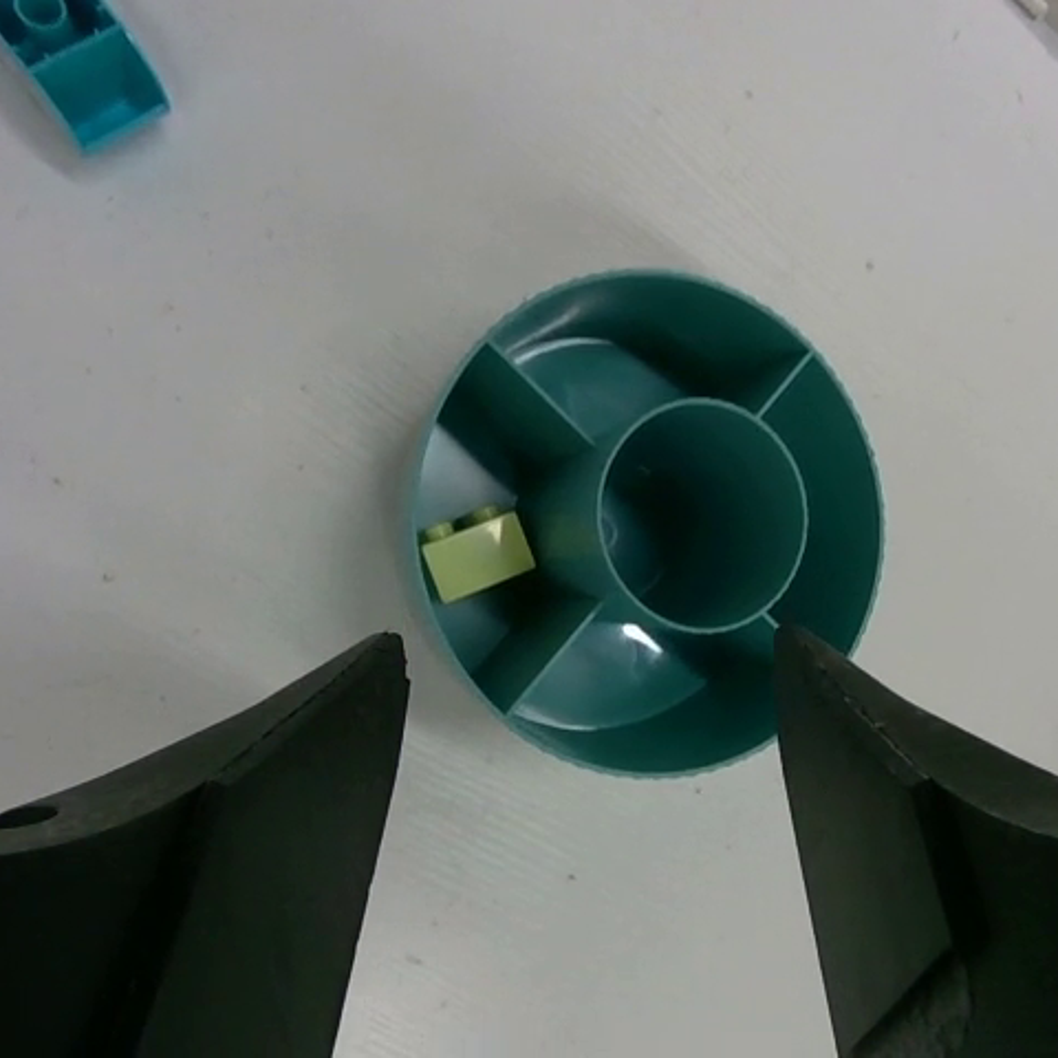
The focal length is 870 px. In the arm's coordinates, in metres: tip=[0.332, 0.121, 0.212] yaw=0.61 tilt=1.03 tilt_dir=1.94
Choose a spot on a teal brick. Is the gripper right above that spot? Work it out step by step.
Teal brick: at (71, 67)
Where the gripper would land: (439, 640)
Gap right in the picture ≈ -0.113 m
Gap up in the picture ≈ 0.169 m
Picture right, in the arm's axes = (cos(yaw), sin(yaw)) = (cos(0.61), sin(0.61)) = (0.820, 0.573)
Picture up, in the arm's axes = (-sin(yaw), cos(yaw)) = (-0.573, 0.820)
Move = gap right · picture right + gap up · picture up = -0.113 · (0.820, 0.573) + 0.169 · (-0.573, 0.820) = (-0.189, 0.074) m
Target = tip + move = (0.332, 0.121) + (-0.189, 0.074) = (0.143, 0.195) m
Distance to move = √((-0.189)² + 0.074²) = 0.203 m
Lined up (within 0.02 m)? 0.203 ≥ 0.02, so no
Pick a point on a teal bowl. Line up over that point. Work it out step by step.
Teal bowl: at (825, 554)
Where the gripper would land: (439, 640)
Gap right in the picture ≈ 0.124 m
Gap up in the picture ≈ 0.028 m
Picture right, in the arm's axes = (cos(yaw), sin(yaw)) = (cos(0.61), sin(0.61)) = (0.820, 0.573)
Picture up, in the arm's axes = (-sin(yaw), cos(yaw)) = (-0.573, 0.820)
Move = gap right · picture right + gap up · picture up = 0.124 · (0.820, 0.573) + 0.028 · (-0.573, 0.820) = (0.086, 0.094) m
Target = tip + move = (0.332, 0.121) + (0.086, 0.094) = (0.418, 0.215) m
Distance to move = √(0.086² + 0.094²) = 0.127 m
Lined up already (within 0.02 m)? 0.127 ≥ 0.02, so no
